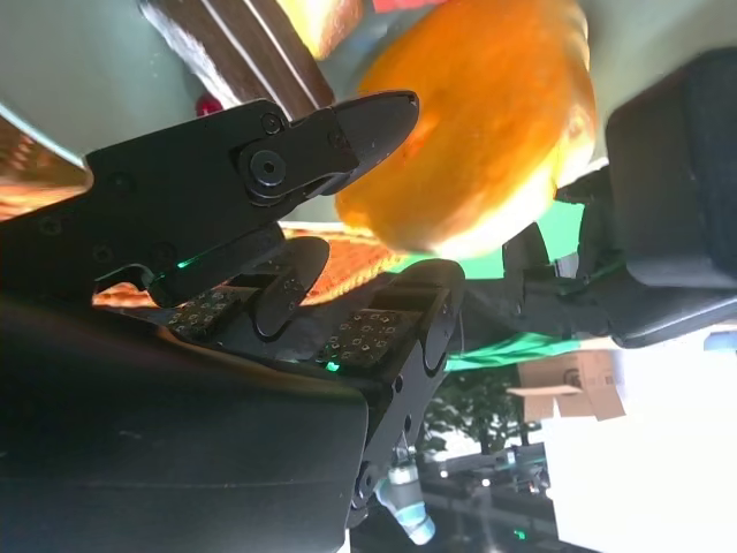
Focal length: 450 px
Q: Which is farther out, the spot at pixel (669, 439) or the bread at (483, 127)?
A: spot at pixel (669, 439)
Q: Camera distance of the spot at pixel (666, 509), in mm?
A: 1992
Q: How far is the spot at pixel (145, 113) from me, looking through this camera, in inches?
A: 6.0
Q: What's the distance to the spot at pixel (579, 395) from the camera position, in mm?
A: 2139
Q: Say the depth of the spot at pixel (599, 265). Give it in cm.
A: 21.9
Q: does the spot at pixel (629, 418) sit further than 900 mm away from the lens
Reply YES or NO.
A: YES
